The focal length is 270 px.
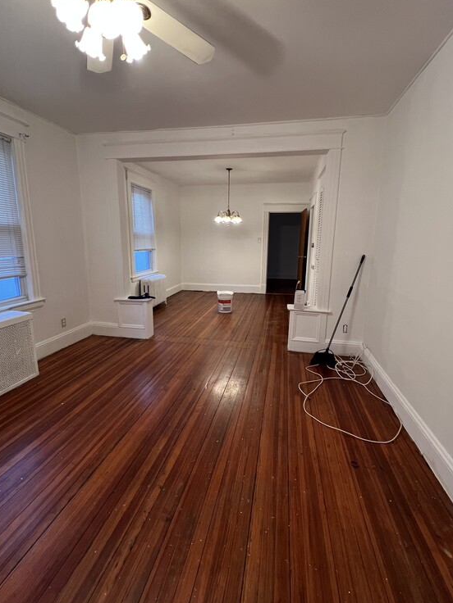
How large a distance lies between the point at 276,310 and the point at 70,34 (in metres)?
4.63

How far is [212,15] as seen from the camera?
1579 mm

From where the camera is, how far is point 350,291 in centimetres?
304

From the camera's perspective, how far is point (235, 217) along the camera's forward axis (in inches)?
231

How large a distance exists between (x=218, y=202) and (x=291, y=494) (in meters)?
6.28

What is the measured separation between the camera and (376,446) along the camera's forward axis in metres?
1.87

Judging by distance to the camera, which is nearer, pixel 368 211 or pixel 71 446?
pixel 71 446

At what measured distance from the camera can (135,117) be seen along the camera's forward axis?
2.91 metres

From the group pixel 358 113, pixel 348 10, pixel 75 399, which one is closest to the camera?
pixel 348 10

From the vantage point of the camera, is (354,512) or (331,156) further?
(331,156)

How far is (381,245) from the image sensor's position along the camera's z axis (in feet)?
9.12

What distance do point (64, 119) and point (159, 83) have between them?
1.47 metres

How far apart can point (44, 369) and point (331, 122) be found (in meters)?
4.03

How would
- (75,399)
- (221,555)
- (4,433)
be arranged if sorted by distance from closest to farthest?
(221,555) → (4,433) → (75,399)

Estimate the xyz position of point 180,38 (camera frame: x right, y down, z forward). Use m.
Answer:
(-0.24, -1.37, 1.39)

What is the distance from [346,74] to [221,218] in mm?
3823

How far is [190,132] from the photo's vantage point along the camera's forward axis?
3.21m

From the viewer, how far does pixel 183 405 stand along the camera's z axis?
2.31 m

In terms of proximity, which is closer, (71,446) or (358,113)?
(71,446)

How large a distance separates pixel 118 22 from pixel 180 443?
225 centimetres

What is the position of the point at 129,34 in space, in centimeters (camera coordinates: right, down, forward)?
(-42, -116, 116)

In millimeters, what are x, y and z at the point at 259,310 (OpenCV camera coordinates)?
(642, 176, 5377)

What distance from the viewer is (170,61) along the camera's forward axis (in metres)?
1.95
